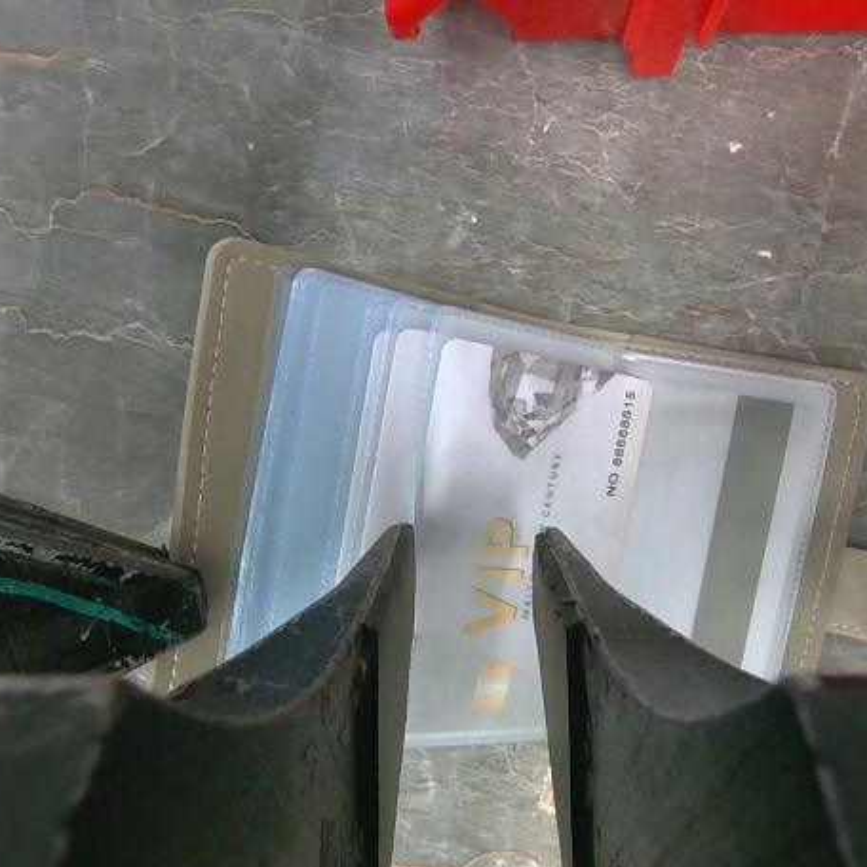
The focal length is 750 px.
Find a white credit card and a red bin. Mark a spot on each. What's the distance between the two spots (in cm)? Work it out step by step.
White credit card: at (535, 438), depth ~ 16.1 cm
Red bin: at (653, 29), depth ~ 14.5 cm
Gap in the image plane ~ 8.3 cm
Depth gap = 16.1 - 14.5 = 1.6 cm
Distance = sqrt(gap in the image plane**2 + depth gap**2) = sqrt(8.3**2 + 1.6**2) = 8.5 cm
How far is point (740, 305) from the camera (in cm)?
17.8
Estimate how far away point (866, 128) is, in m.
0.173
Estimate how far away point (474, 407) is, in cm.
15.5
